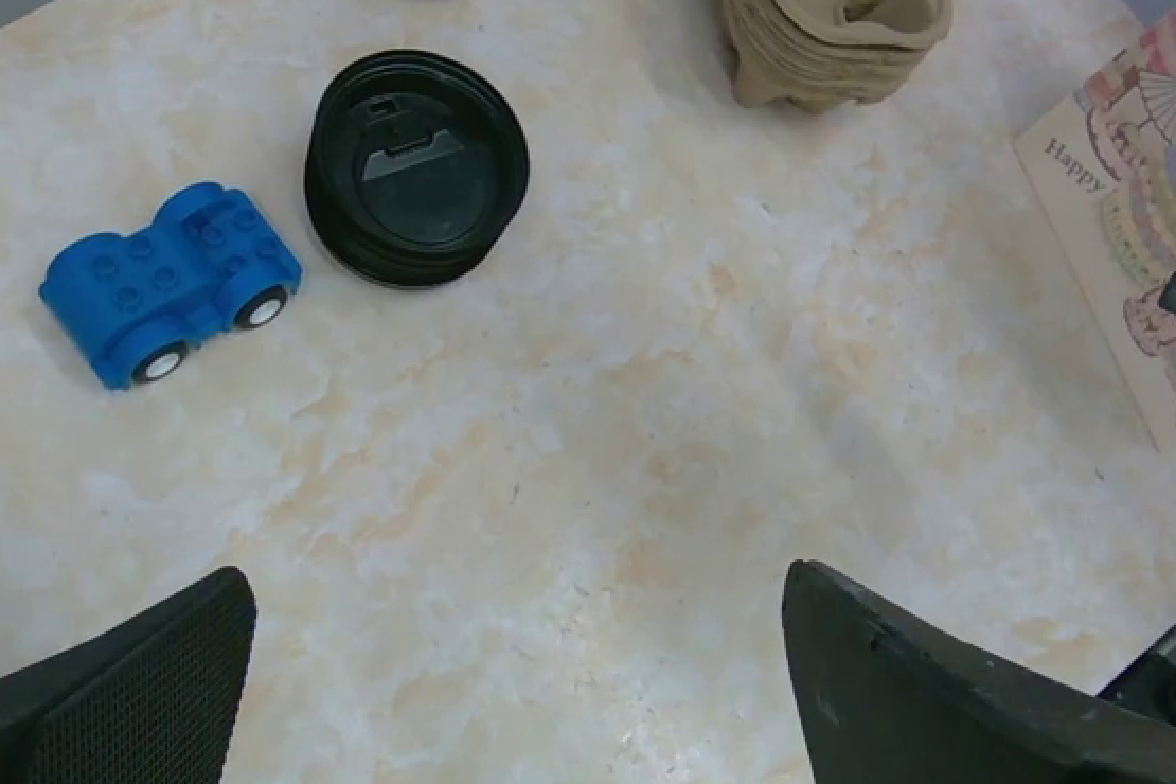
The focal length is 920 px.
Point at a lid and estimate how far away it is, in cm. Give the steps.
Position in the image: (418, 143)
Edges: (388, 284), (444, 58)
Size in pixels = √((444 − 388)² + (284 − 58)²) = 233 px
Real size ≈ 10.0 cm
Distance from the camera = focal length × real size ÷ size in pixels = 920 × 10.0 ÷ 233 = 39.5 cm
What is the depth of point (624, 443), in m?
0.432
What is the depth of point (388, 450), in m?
0.401
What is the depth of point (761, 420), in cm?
45.6
